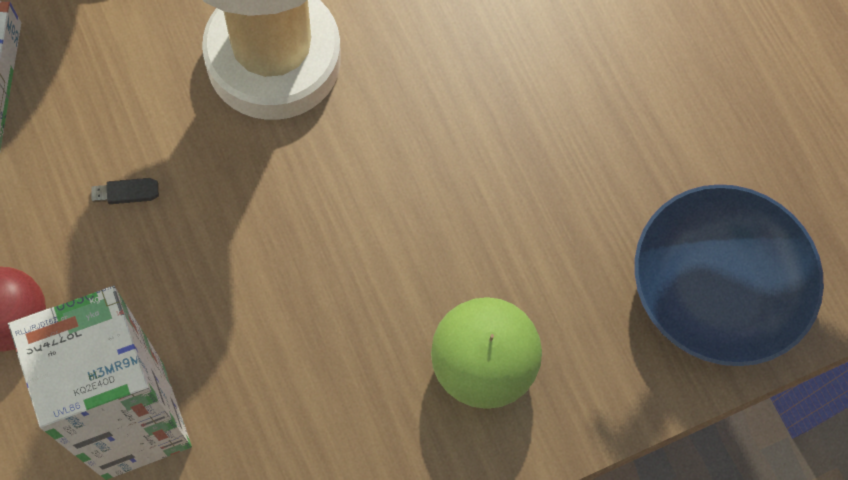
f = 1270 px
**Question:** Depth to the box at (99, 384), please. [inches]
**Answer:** Its depth is about 29.5 in.

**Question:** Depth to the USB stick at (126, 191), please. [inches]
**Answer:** Its depth is about 39.0 in.

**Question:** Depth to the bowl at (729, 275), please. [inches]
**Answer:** Its depth is about 39.1 in.

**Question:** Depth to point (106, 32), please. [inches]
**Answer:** Its depth is about 41.2 in.

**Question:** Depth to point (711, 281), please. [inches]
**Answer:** Its depth is about 39.0 in.

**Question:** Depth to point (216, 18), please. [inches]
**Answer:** Its depth is about 40.0 in.

